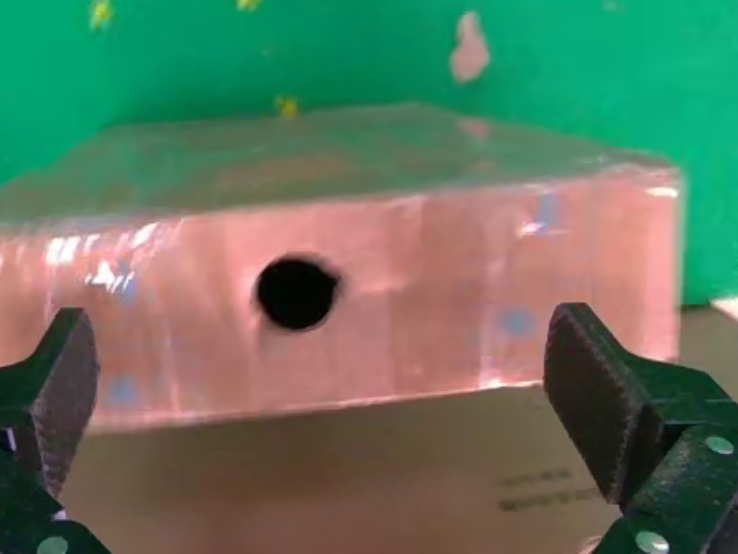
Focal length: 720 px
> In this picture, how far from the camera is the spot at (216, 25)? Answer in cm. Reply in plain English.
The range from the camera to the spot at (216, 25) is 36.9 cm.
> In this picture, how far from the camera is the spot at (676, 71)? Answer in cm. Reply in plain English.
The range from the camera to the spot at (676, 71) is 40.3 cm.
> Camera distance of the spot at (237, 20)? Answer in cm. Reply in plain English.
The camera's distance to the spot at (237, 20) comes out to 36.9 cm.
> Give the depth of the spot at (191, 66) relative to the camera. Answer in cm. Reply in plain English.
From the viewpoint of this photo, the spot at (191, 66) is 37.4 cm away.
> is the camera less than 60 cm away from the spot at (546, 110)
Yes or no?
yes
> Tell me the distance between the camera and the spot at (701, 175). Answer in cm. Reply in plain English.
The range from the camera to the spot at (701, 175) is 42.2 cm.
